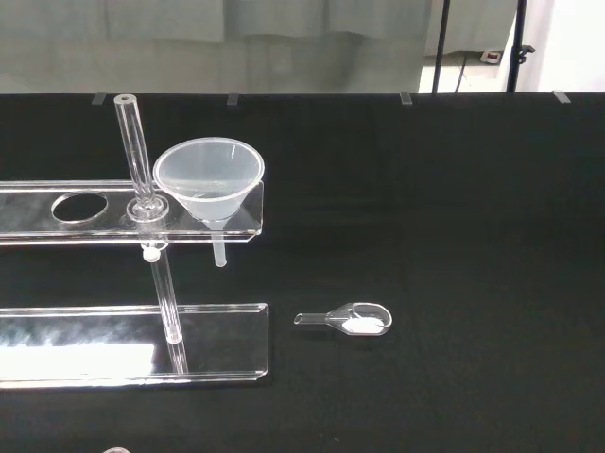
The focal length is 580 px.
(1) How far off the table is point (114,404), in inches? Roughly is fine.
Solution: 0 in
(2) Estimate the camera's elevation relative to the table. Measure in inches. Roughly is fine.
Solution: 19 in
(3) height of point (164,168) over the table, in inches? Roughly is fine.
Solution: 9 in
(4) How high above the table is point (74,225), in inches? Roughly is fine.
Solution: 7 in
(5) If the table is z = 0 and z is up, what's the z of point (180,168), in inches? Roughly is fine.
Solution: 8 in
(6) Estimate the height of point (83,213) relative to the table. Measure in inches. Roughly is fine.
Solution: 7 in
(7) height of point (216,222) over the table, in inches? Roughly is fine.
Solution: 7 in
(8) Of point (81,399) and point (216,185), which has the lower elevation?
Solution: point (81,399)
